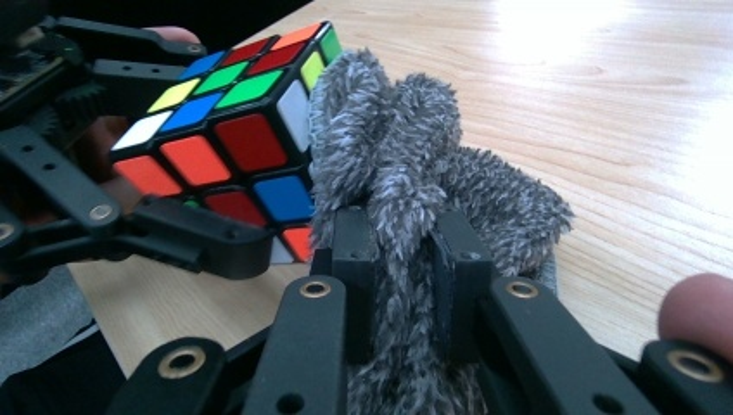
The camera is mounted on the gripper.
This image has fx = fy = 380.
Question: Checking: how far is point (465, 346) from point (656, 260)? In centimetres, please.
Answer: 15

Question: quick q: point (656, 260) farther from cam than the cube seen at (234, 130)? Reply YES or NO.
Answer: YES

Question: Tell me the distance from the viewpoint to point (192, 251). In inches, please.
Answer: 4

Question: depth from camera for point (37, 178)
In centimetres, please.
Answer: 11

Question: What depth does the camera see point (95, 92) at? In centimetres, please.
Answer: 14

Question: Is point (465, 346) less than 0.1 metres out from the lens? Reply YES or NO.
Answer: YES

